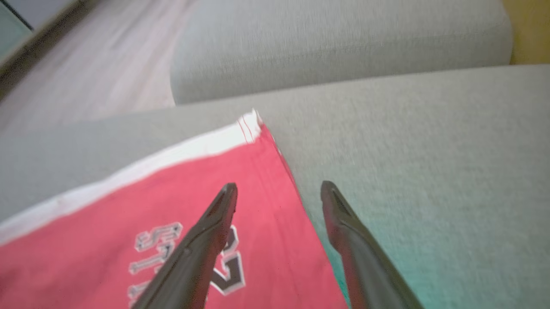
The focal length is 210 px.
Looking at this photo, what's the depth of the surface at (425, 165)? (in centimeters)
About 13 cm from the camera.

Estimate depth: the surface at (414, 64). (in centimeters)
Approximately 29 cm.

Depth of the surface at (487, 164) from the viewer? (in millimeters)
Roughly 124 mm from the viewpoint.

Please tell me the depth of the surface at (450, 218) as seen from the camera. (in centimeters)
11 cm, roughly.

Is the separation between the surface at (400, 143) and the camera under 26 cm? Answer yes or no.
Yes

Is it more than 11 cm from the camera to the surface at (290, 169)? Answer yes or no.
Yes

